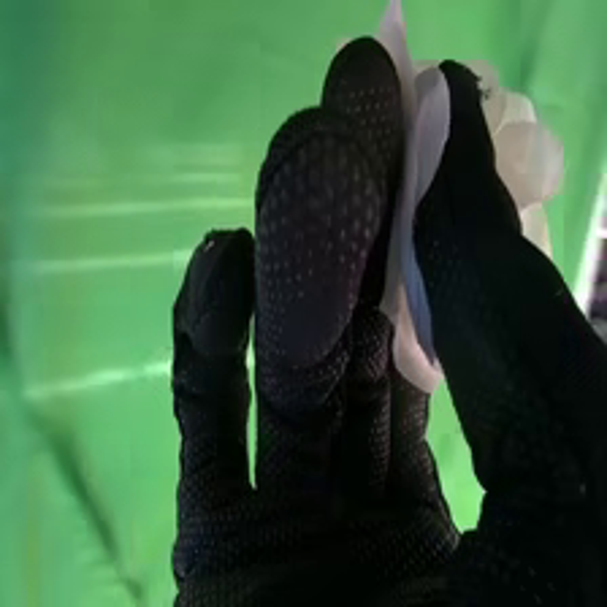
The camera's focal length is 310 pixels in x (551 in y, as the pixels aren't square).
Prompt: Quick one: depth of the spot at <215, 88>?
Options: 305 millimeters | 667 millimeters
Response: 305 millimeters

